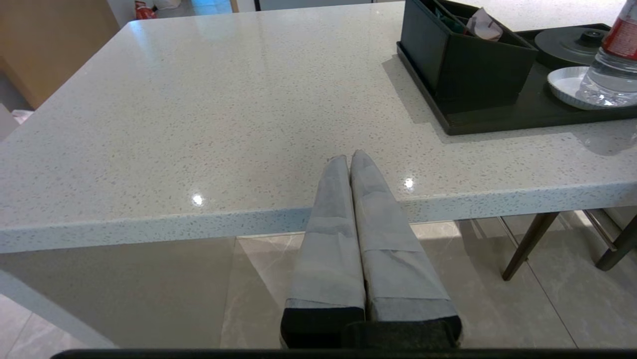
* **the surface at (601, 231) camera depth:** 116.4 centimeters
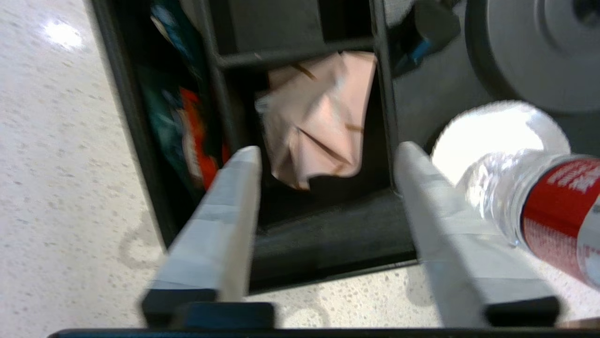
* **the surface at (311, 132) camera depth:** 14.6 centimeters
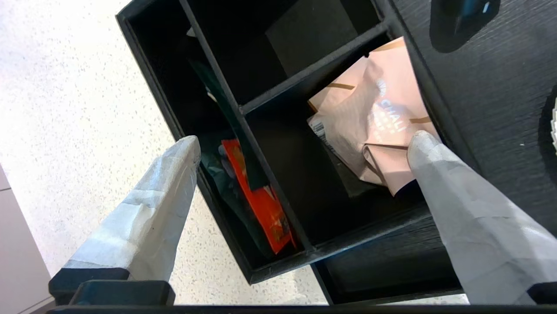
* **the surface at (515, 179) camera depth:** 15.9 centimeters
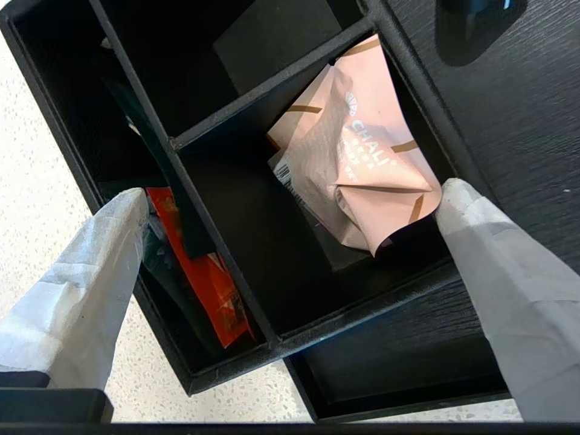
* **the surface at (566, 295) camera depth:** 8.6 centimeters
